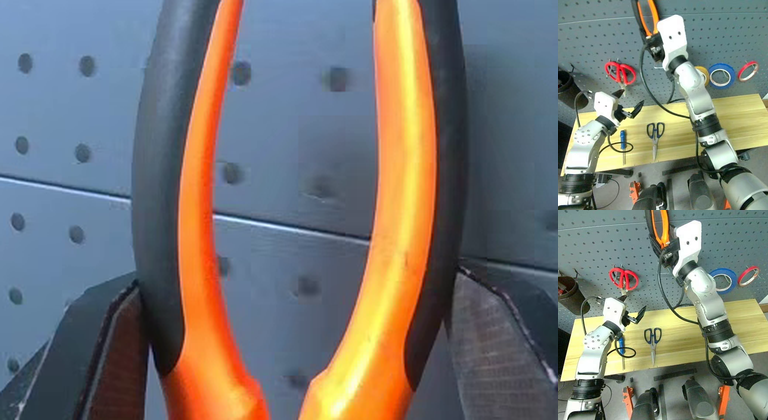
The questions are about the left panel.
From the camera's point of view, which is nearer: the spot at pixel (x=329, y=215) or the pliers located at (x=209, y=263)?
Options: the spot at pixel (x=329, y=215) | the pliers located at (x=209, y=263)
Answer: the pliers located at (x=209, y=263)
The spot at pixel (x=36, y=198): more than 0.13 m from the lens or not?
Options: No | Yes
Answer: Yes
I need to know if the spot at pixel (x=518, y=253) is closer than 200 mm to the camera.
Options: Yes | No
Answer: Yes
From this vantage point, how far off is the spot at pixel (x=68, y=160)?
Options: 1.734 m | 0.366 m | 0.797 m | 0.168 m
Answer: 0.168 m
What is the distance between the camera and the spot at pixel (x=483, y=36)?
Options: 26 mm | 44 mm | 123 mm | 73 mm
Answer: 123 mm
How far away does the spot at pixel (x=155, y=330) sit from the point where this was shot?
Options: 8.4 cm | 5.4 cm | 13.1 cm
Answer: 8.4 cm
